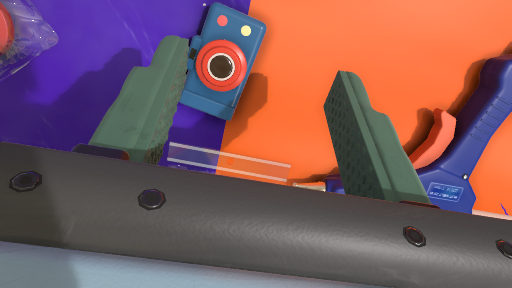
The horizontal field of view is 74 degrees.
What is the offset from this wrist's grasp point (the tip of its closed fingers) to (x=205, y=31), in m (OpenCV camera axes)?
(-0.030, -0.032, 0.040)

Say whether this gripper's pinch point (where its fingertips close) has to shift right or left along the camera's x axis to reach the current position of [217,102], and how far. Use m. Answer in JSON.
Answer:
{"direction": "left", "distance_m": 0.025}

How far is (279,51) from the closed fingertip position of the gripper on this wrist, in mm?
63

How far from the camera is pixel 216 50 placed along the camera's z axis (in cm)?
18.7

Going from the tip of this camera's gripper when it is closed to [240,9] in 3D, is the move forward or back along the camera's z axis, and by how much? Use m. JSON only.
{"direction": "forward", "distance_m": 0.047}

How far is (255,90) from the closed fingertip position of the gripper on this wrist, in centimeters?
6.4

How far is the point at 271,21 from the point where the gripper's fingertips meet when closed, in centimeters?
6.5

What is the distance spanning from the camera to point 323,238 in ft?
0.202

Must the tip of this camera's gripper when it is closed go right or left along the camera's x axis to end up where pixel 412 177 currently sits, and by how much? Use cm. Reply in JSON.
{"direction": "right", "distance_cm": 4.4}

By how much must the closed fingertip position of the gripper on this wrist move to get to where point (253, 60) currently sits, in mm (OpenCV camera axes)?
(-4, -18, 48)

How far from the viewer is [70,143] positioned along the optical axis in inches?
8.62

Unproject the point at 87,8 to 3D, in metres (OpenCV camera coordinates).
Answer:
(-0.095, -0.076, 0.192)

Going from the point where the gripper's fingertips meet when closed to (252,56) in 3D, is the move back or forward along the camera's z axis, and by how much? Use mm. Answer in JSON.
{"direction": "forward", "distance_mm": 46}

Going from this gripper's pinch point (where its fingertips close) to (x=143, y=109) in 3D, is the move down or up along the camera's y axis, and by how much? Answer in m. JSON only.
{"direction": "down", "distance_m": 0.021}

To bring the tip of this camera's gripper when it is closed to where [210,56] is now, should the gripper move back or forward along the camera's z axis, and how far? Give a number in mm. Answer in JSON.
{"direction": "forward", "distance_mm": 38}

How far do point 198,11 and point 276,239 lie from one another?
6.66 inches

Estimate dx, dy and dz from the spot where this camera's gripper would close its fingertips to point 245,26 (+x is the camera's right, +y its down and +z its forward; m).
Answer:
(-0.008, -0.035, 0.039)

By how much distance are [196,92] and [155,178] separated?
0.470ft

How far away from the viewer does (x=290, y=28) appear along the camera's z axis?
0.661ft
